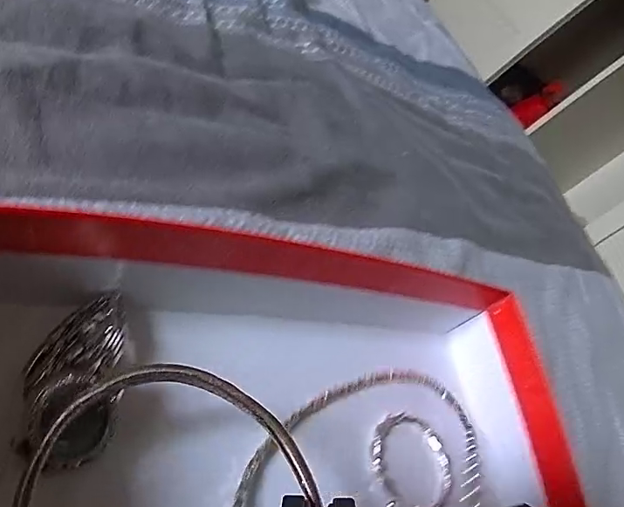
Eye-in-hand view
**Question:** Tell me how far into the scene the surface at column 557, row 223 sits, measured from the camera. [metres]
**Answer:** 0.489 m

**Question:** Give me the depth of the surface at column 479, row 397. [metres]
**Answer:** 0.218 m

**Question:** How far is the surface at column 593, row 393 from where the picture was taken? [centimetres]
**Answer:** 31.7 cm

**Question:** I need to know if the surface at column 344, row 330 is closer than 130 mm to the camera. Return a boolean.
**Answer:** false

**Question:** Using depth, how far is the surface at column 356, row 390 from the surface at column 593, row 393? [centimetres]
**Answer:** 22.2 cm

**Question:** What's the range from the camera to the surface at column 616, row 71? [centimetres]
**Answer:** 120.7 cm

